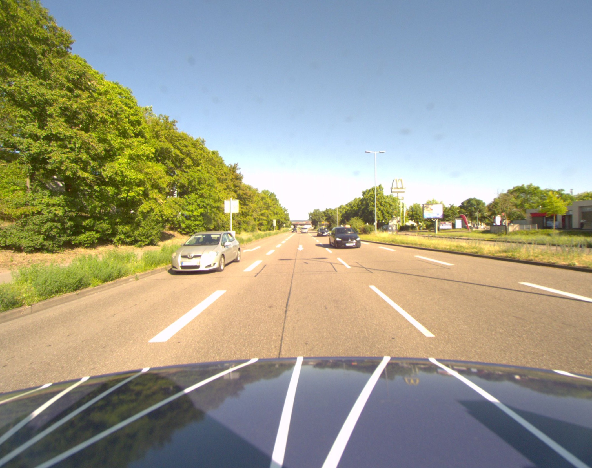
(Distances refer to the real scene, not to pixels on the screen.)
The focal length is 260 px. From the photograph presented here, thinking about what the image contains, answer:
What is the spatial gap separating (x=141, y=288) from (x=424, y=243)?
15562 mm

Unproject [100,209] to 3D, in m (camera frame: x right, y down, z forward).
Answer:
(-9.85, -1.24, 13.14)

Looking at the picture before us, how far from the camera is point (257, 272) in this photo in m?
9.71

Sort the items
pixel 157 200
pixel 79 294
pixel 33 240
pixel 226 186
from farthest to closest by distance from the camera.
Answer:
pixel 226 186
pixel 157 200
pixel 33 240
pixel 79 294

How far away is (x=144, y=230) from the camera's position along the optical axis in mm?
15999

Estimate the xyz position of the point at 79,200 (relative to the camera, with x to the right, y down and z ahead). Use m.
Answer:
(-9.71, -1.49, 11.70)

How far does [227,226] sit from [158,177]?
1818 centimetres

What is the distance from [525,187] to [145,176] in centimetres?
7438

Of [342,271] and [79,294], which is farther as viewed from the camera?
[342,271]

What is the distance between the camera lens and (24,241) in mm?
10258

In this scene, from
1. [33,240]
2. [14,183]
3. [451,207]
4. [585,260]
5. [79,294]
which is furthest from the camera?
[451,207]

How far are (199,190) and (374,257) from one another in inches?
724

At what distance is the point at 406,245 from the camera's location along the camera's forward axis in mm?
17983

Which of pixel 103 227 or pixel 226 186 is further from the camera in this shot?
pixel 226 186

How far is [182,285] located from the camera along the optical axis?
8135mm

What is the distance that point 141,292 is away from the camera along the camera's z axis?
7.32 meters

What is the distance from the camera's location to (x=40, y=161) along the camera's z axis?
33.3 feet

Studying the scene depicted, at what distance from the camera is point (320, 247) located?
20147 millimetres

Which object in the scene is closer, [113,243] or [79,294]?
[79,294]

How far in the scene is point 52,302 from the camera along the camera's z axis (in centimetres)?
586

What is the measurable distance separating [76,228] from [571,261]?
20.3m

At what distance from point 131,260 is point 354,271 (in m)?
8.49

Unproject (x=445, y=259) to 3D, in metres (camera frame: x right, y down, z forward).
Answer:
(6.94, 1.16, 11.75)
